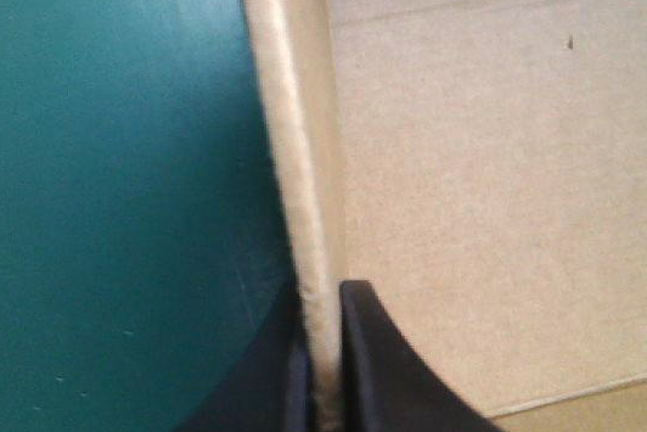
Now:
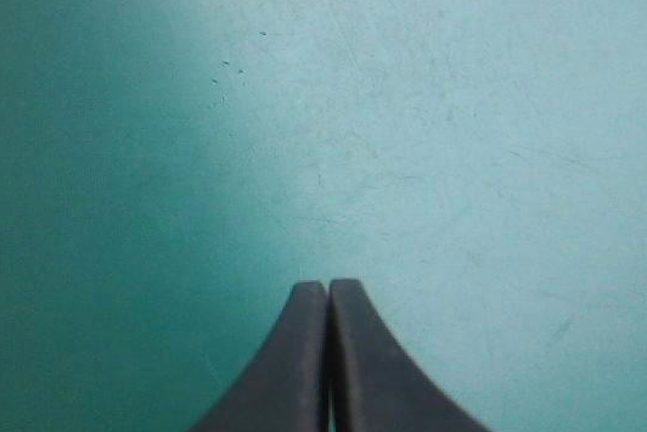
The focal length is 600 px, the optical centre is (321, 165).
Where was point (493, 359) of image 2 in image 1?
out of view
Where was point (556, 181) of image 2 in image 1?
out of view
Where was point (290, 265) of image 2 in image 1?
out of view
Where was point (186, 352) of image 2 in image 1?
out of view
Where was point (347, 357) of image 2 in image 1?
on the gripper
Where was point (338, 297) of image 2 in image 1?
on the gripper
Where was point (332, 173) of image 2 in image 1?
out of view
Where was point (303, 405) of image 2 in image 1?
on the gripper
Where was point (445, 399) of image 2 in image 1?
on the gripper
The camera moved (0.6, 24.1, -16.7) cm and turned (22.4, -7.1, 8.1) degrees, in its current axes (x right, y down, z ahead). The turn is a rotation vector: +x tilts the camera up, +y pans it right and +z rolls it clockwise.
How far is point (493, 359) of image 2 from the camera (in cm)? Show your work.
In image 1: out of view, so can't triangulate
Depth by eye ≈ 31.1 cm
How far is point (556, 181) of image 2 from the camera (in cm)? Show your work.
In image 1: out of view, so can't triangulate
Depth by eye ≈ 33.4 cm
